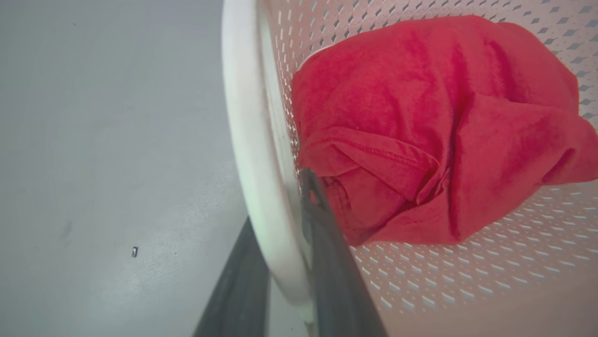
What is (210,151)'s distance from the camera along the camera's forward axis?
244 mm

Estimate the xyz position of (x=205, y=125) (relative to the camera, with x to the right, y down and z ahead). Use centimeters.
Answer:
(-9.8, -3.8, 24.3)

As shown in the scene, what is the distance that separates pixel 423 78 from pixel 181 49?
0.798ft

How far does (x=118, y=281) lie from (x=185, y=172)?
0.465ft

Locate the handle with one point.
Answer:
(245, 130)

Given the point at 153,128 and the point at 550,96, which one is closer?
the point at 550,96

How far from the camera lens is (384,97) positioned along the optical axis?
7.72 inches

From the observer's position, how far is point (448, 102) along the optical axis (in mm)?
191

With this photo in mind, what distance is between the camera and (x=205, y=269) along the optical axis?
0.238 meters

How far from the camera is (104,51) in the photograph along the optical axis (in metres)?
0.245

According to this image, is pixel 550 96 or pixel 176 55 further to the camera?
pixel 176 55

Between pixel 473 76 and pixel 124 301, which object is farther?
pixel 124 301

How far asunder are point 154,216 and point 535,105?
370mm

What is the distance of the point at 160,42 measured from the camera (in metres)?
0.243

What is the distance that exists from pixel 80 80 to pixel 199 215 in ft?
0.666

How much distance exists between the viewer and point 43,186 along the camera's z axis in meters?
0.249

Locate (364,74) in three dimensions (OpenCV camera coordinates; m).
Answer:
(0.058, -0.076, 0.199)

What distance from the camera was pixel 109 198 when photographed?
247mm
